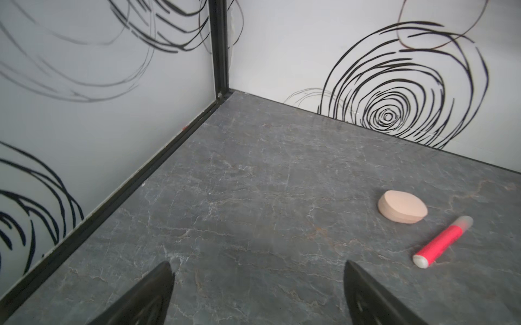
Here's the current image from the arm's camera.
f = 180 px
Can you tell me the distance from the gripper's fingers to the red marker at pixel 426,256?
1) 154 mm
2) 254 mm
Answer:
2
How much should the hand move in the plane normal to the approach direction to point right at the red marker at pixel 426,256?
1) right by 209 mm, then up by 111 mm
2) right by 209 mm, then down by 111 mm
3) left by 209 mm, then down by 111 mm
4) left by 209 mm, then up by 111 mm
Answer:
2
